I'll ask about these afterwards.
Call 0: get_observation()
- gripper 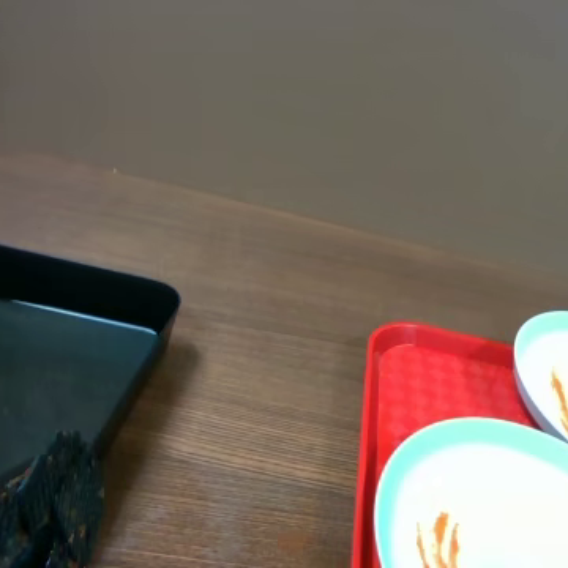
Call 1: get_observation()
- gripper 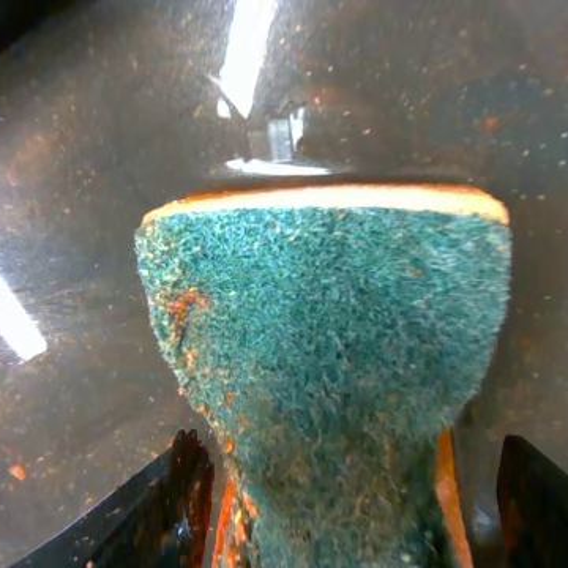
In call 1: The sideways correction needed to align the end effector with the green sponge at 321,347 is 0.4 centimeters to the left.
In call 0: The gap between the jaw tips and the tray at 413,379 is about 30.5 centimeters.
